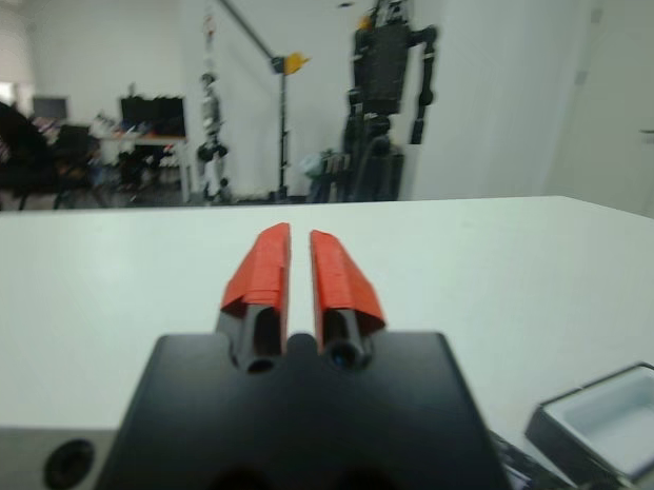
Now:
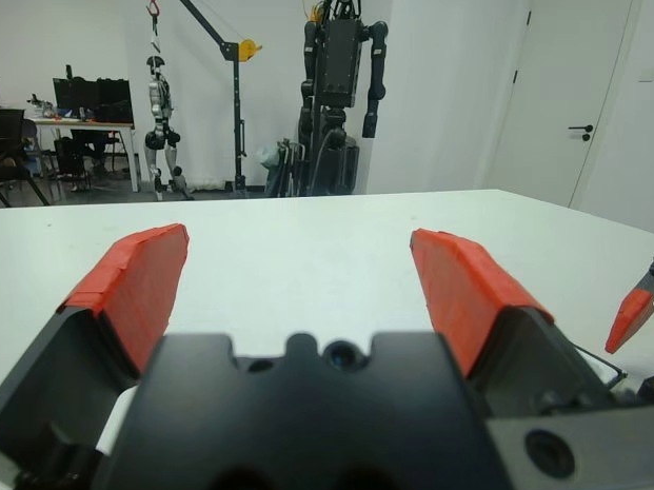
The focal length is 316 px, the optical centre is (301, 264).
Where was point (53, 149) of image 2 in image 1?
[114, 163]
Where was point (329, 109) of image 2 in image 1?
[375, 116]
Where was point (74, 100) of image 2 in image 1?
[135, 116]
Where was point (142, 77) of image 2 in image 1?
[196, 93]
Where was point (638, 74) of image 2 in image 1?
out of view
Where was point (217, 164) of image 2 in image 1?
[262, 175]
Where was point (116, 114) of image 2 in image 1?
[172, 128]
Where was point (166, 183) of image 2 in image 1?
[213, 194]
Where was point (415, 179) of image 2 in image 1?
[466, 187]
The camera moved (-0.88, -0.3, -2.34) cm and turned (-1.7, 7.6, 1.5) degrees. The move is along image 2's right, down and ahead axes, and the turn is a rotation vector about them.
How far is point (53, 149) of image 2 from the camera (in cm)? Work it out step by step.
Match in image 1: (114, 163)
Lens distortion: small
With the camera's turn undone = (114, 163) rotated by (1.7, -7.6, -1.5) degrees = (47, 148)
Parallax in x = 47 - 53 = -6 px, too small to triangulate
Depth by eye: about 327.2 cm
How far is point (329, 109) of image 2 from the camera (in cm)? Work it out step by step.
Match in image 1: (375, 116)
Lens distortion: small
With the camera's turn undone = (375, 116) rotated by (1.7, -7.6, -1.5) degrees = (329, 106)
Parallax in y = 106 - 109 = -3 px, too small to triangulate
Depth by eye: about 216.9 cm
